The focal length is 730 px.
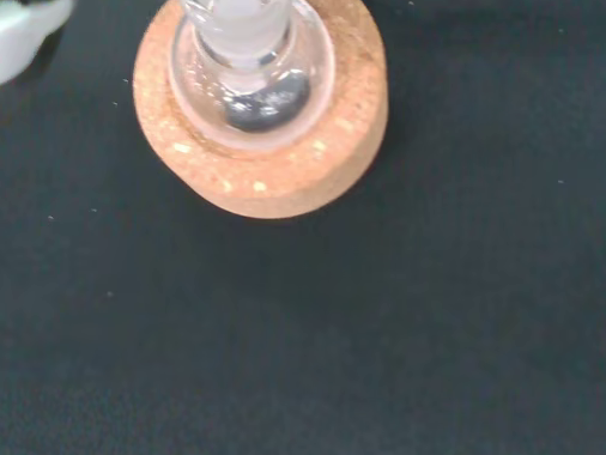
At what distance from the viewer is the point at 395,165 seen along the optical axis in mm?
239

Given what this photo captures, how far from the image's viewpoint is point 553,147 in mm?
233

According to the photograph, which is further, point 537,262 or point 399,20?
point 399,20

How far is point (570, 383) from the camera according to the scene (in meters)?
0.22

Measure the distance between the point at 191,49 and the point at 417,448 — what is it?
134 millimetres

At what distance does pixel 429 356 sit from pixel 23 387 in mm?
130

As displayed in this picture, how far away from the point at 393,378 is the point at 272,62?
3.99 inches

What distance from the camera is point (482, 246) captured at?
0.752 feet

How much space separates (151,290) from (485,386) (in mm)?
109

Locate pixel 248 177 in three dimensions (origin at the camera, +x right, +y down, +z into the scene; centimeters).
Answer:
(-1.6, -1.5, 21.6)

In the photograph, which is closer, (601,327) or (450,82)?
(601,327)

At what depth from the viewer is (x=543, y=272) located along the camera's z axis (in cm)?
22.5

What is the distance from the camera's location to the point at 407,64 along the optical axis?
0.25 metres

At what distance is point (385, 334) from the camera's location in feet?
0.74

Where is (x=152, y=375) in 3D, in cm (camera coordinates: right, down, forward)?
(-4.8, 4.7, 23.4)

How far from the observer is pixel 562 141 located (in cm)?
23.3

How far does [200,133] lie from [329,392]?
0.09 metres

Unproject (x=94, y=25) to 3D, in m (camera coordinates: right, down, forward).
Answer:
(-0.076, -0.073, 0.265)

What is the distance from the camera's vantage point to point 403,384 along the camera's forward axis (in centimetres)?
22.3

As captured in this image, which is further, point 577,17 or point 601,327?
point 577,17

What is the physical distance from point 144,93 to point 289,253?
0.222 feet
